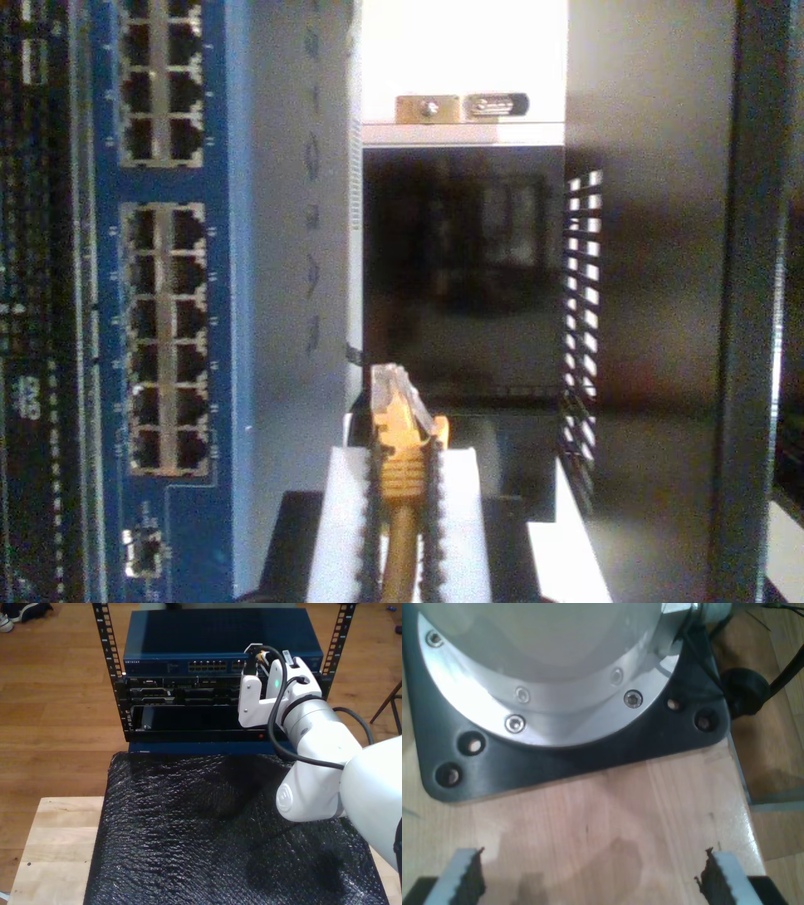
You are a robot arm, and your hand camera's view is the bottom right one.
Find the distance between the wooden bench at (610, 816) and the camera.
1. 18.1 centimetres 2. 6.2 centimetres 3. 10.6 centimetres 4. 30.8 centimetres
1. 18.1 centimetres
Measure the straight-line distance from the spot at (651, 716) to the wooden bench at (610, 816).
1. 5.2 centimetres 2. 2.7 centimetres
1. 5.2 centimetres
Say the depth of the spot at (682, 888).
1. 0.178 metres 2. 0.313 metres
1. 0.178 metres
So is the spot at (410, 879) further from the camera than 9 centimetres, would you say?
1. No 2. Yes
2. Yes
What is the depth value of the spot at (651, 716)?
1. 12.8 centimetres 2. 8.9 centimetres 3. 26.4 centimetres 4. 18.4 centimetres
4. 18.4 centimetres
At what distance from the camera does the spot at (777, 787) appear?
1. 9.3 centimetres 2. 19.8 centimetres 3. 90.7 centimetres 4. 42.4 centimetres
3. 90.7 centimetres
